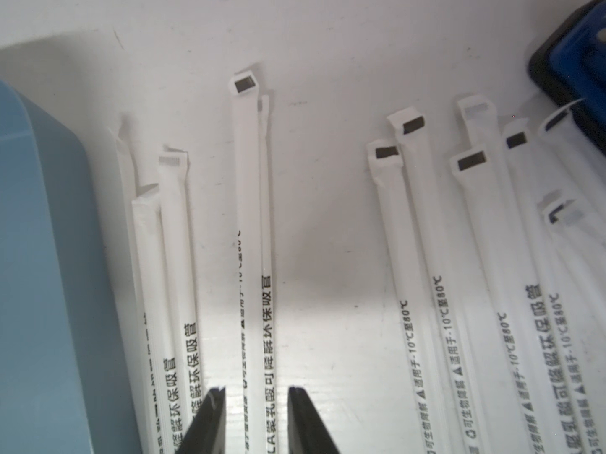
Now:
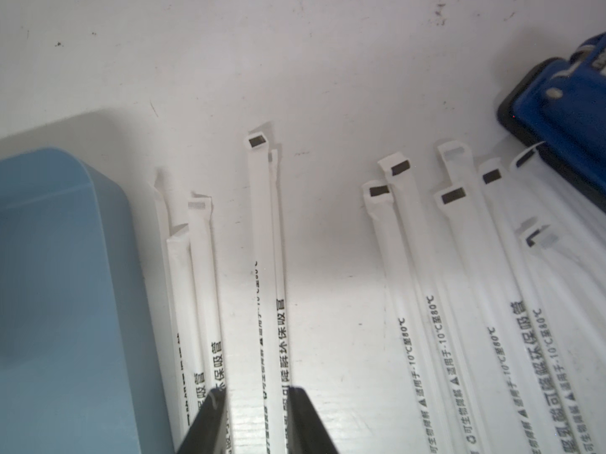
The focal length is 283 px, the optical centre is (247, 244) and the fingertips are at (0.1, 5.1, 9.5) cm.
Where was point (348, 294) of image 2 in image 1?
[345, 271]
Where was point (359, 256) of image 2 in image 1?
[359, 228]
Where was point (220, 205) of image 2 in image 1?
[199, 162]
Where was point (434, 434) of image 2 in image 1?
[431, 428]
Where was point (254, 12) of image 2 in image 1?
out of view
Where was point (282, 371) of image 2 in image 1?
[266, 357]
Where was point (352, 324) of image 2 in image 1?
[347, 306]
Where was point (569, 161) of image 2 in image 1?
out of view
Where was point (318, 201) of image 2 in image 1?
[315, 162]
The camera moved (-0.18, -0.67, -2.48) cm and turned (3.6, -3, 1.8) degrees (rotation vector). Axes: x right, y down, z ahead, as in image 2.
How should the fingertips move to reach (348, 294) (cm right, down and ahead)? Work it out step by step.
Match in image 1: (345, 271)
Lens distortion: small
With the camera's turn undone = (345, 271) rotated by (-3.6, 3, -1.8) degrees = (364, 286)
Shift in x = 364 - 348 = 16 px
Pixels from centre = 364 - 247 = 117 px
Depth = (focal length * move right - pixels from centre * move ahead) / shift = (283 * (-0.18) - 117 * (-2.48)) / 16 = (-50.94 - (-290.16)) / 16 = 239.22 / 16 = 15.0 cm
Right of the camera ~ 5.4 cm
Down from the camera ~ 2.5 cm
From the fingertips = (right, down, depth) - fingertips = (5.4, 2.5, 15.0) - (0.1, 5.1, 9.5) = (5.3, -2.6, 5.5) cm
Is that point where the fingertips would close? no
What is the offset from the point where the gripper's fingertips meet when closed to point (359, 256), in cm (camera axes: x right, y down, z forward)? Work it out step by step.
Match in image 1: (359, 228)
Lens distortion: small
With the camera's turn undone = (359, 228) rotated by (-3.6, 3, -1.8) degrees = (376, 242)
Shift in x = 376 - 359 = 17 px
Pixels from centre = 376 - 247 = 129 px
Depth = (focal length * move right - pixels from centre * move ahead) / shift = (283 * (-0.18) - 129 * (-2.48)) / 17 = (-50.94 - (-319.92)) / 17 = 268.98 / 17 = 15.8 cm
Right of the camera = (x - centre x) * depth / focal length = (359 - 247) * 15.8 / 283 = 6.3 cm
Down from the camera = (y - centre y) * depth / focal length = (256 - 244) * 15.8 / 283 = 0.7 cm
From the fingertips = (right, down, depth) - fingertips = (6.3, 0.7, 15.8) - (0.1, 5.1, 9.5) = (6.2, -4.4, 6.3) cm
Is that point where the fingertips would close? no
